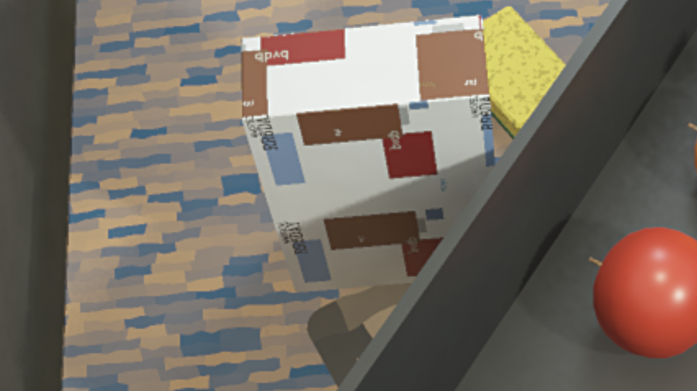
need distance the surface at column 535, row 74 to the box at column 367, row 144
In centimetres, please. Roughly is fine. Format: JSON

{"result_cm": 24}

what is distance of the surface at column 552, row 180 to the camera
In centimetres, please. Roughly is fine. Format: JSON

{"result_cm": 110}

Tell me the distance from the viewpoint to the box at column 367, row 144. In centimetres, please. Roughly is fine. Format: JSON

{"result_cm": 102}

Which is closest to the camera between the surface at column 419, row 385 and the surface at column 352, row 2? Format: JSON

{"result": "surface at column 419, row 385"}

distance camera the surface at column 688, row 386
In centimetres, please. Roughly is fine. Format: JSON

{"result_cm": 111}

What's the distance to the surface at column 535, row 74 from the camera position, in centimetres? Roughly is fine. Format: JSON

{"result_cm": 121}

